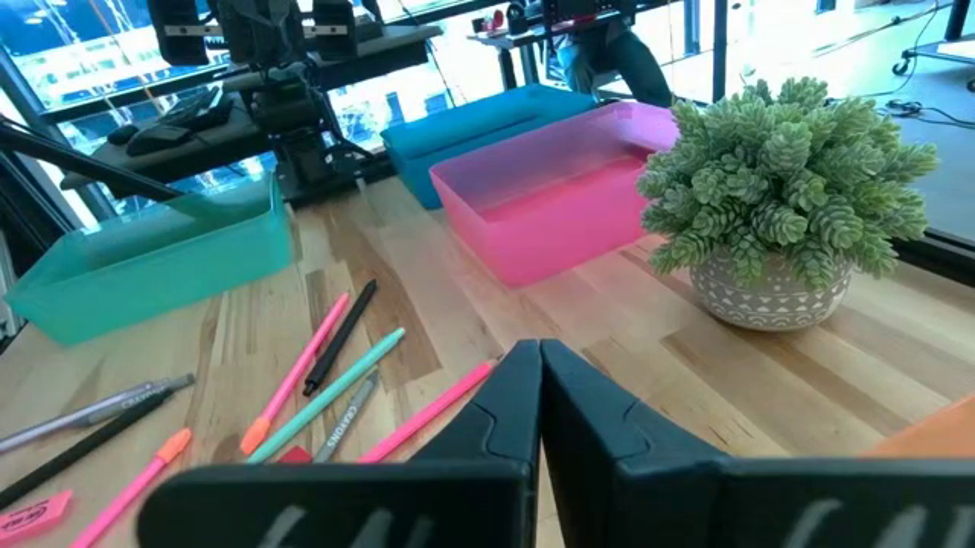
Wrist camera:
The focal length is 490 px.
Q1. Moving a pointer leftward across the image, is the pen @ (323, 366) reached after the pink eraser @ (35, 518)?
A1. no

Q2. Tallying items from right to left across the image, does the pink stick @ (387, 446) get tallied before the pink eraser @ (35, 518)?
A2. yes

Q3. If the pen @ (323, 366) gets towed away from the middle of the image, which side goes last, left or right?
A3. right

